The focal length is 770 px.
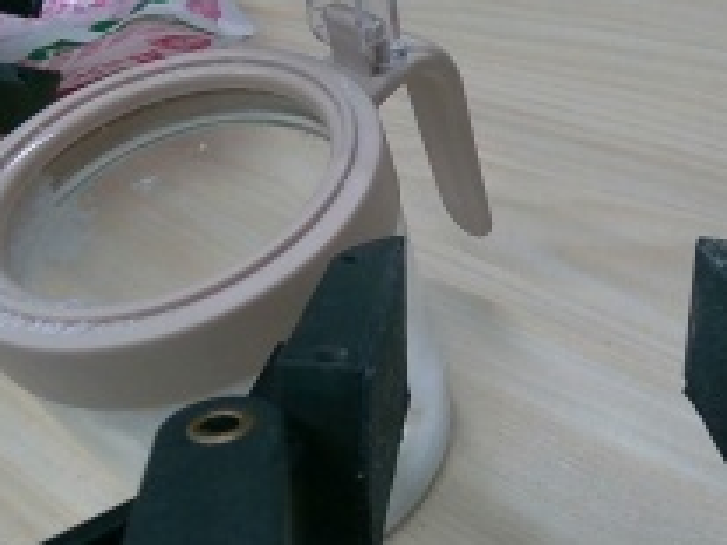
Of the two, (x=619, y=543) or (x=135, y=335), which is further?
(x=619, y=543)

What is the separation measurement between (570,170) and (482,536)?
130 mm

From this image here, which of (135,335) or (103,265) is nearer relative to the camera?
(135,335)

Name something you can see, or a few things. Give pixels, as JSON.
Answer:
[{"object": "jar", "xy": [163, 240]}]

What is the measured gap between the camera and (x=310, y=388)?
7.3cm

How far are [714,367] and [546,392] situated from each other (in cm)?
11.2

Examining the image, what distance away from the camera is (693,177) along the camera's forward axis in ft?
0.79

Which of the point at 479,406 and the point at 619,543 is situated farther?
the point at 479,406

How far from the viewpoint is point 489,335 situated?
0.22m

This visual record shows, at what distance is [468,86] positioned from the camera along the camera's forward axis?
299 millimetres

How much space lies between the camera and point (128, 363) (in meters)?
0.12

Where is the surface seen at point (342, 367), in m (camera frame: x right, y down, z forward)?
(-0.002, 0.009, 0.072)

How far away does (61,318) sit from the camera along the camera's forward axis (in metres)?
0.12

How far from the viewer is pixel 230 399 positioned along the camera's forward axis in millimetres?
75

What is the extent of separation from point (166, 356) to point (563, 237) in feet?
0.49

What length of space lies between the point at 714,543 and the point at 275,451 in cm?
13.7

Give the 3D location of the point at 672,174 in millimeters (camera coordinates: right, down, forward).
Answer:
(103, -33, 242)

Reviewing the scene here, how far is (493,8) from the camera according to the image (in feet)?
1.10
